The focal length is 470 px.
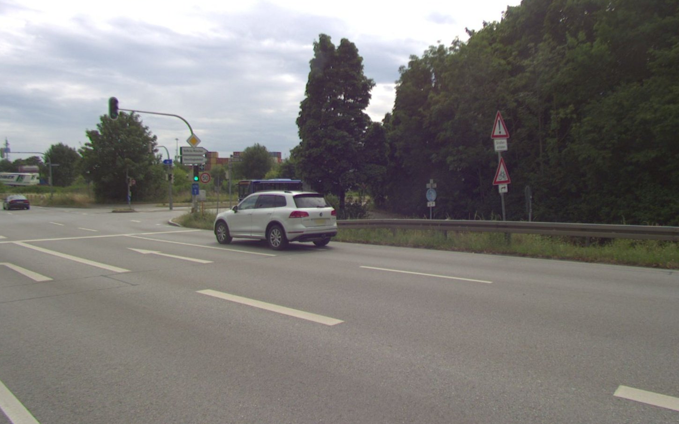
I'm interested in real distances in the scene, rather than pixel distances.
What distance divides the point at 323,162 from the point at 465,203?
904 cm

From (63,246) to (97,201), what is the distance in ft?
150

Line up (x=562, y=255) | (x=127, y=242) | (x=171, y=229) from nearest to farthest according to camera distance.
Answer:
(x=562, y=255) < (x=127, y=242) < (x=171, y=229)

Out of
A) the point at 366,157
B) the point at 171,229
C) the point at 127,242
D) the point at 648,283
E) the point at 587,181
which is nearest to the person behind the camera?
the point at 648,283

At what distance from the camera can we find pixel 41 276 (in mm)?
9421

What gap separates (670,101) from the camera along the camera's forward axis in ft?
60.9

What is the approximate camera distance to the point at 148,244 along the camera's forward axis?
16.3 metres

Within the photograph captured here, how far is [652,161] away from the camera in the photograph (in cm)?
1823

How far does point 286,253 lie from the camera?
42.5 feet

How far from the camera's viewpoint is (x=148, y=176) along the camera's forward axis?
54.8 m

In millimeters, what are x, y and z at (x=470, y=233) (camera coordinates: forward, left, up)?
(13884, -3896, -611)

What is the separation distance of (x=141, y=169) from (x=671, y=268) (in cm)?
5247

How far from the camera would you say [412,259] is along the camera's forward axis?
11283 mm

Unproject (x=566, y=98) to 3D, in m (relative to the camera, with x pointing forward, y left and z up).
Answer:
(22.59, -11.18, 5.41)

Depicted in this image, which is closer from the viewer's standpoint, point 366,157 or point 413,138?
point 366,157

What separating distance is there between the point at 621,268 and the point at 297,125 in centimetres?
2270

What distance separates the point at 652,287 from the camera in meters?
7.39

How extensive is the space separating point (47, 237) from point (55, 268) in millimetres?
10882

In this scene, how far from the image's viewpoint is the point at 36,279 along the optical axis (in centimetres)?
898

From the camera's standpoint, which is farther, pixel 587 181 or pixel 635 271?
pixel 587 181

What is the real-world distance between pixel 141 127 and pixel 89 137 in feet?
18.4

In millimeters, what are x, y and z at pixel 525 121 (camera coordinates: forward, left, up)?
(28122, -11351, 5361)

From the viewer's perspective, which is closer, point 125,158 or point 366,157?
point 366,157
